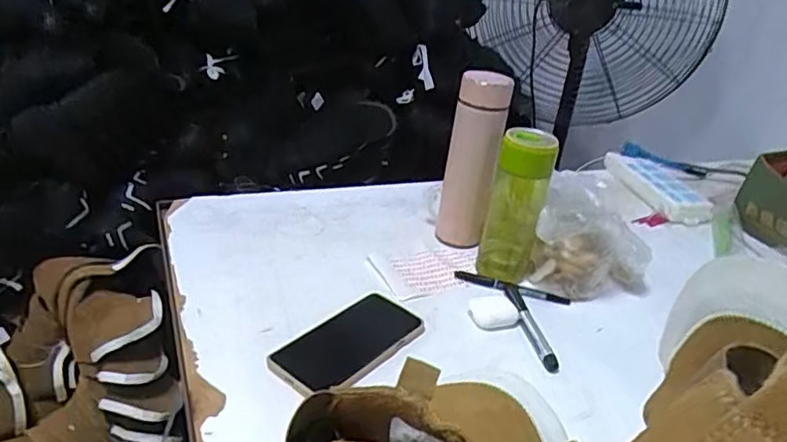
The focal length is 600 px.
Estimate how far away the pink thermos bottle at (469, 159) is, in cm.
78.9
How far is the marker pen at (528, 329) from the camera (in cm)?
66.4
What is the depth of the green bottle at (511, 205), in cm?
72.6
